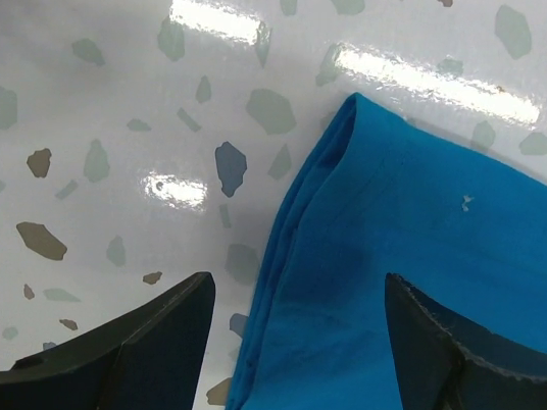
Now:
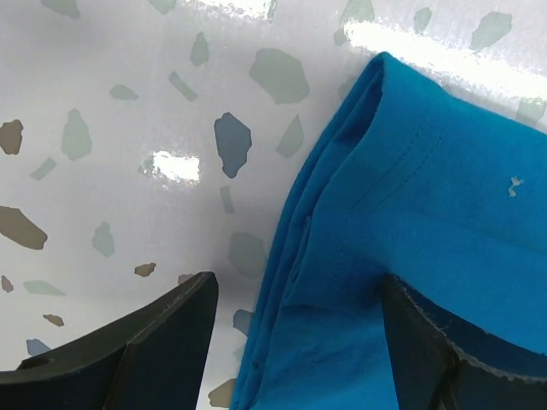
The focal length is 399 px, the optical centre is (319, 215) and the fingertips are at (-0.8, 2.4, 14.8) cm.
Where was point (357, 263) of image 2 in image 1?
[337, 270]
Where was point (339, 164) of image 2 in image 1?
[320, 185]
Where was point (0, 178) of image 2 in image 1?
[29, 198]
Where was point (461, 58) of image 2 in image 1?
[422, 97]
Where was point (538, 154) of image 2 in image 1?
[485, 175]
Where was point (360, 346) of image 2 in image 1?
[343, 345]
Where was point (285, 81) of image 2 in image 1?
[275, 115]
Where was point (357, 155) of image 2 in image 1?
[335, 177]
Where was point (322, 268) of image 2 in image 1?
[307, 275]
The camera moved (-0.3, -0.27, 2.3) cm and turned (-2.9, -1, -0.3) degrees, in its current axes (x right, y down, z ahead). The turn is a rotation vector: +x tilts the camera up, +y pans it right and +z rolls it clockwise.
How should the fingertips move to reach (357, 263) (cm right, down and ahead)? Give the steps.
In image 1: (337, 270)
Lens distortion: small
With the camera's turn undone = (337, 270) rotated by (2.9, 1, 0.3) degrees = (344, 250)
Disparity in x = 344 - 357 = -13 px
Pixels from centre = 344 - 319 = 25 px
Depth = (focal length * move right - pixels from centre * move ahead) / disparity = (399 * (-0.3) - 25 * 2.3) / (-13) = (-119.7 - 57.5) / (-13) = -177.2 / (-13) = 13.6 cm
Right of the camera = (x - centre x) * depth / focal length = (357 - 319) * 13.6 / 399 = 1.3 cm
Down from the camera = (y - centre y) * depth / focal length = (263 - 215) * 13.6 / 399 = 1.6 cm
Offset = (right, down, depth) - fingertips = (1.3, 1.6, 13.6) - (-0.8, 2.4, 14.8) = (2.1, -0.8, -1.2) cm
Between the fingers? maybe
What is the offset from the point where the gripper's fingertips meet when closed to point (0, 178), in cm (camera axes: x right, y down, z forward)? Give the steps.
In image 1: (29, 198)
Lens distortion: small
With the camera's turn undone = (29, 198) rotated by (2.9, 1, 0.3) degrees = (39, 177)
Disparity in x = 39 - 0 = 39 px
Pixels from centre = 39 - 319 = -280 px
Depth = (focal length * move right - pixels from centre * move ahead) / disparity = (399 * (-0.3) - (-280) * 2.3) / 39 = (-119.7 - (-644)) / 39 = 524.3 / 39 = 13.4 cm
Right of the camera: about -10.9 cm
Down from the camera: about -1.2 cm
Offset = (right, down, depth) - fingertips = (-10.9, -1.2, 13.4) - (-0.8, 2.4, 14.8) = (-10.1, -3.6, -1.4) cm
Between the fingers? no
